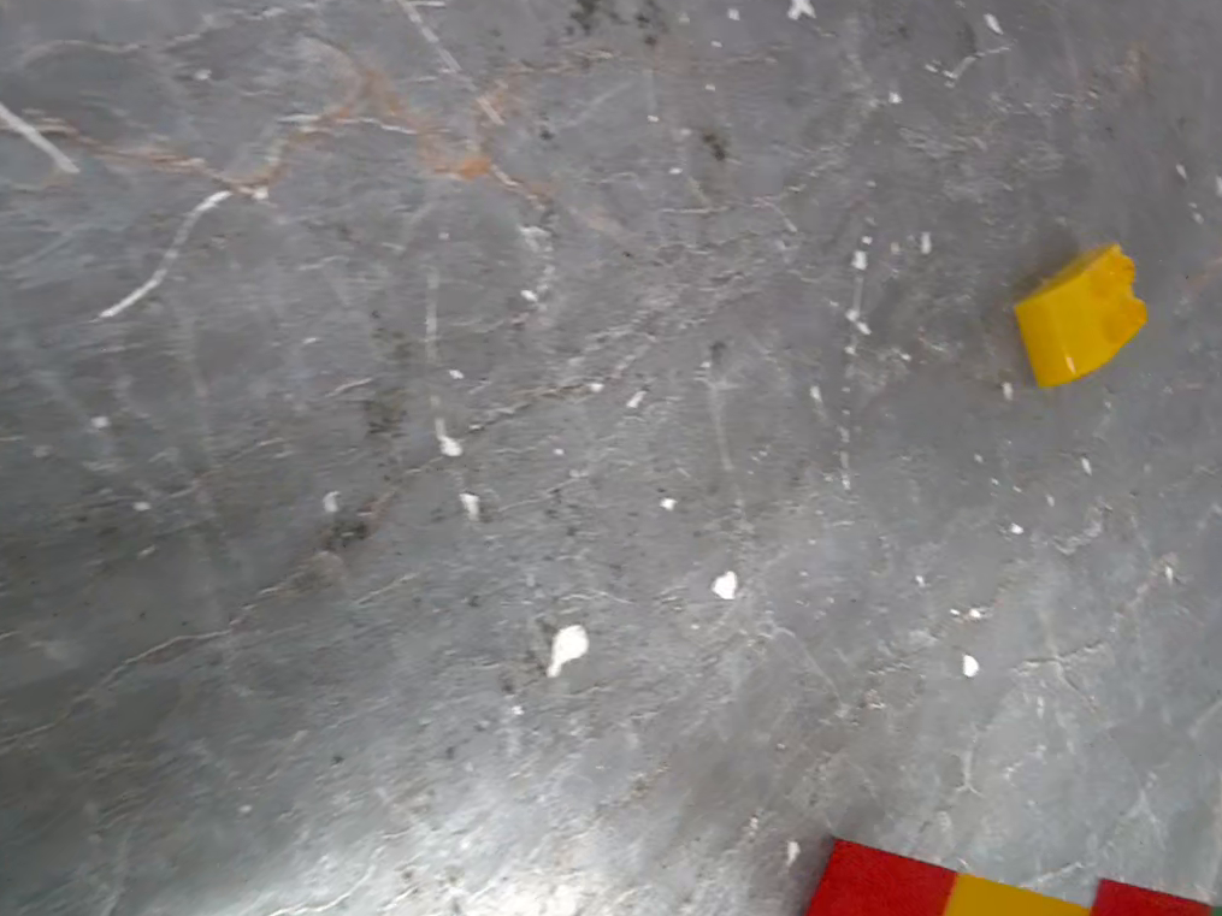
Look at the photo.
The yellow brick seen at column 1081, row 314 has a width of 4.8 cm.
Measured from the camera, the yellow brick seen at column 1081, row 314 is 28.9 cm away.
